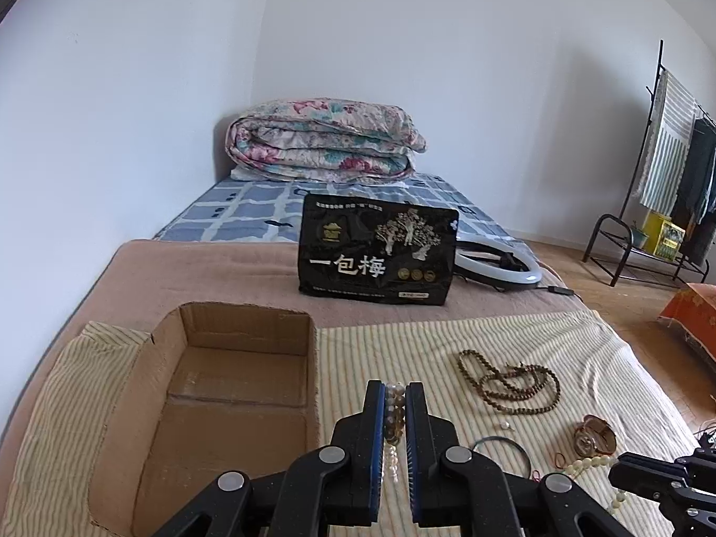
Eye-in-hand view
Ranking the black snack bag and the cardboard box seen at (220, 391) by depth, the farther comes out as the black snack bag.
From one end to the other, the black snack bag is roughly 23 centimeters.
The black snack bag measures 15 centimeters across.
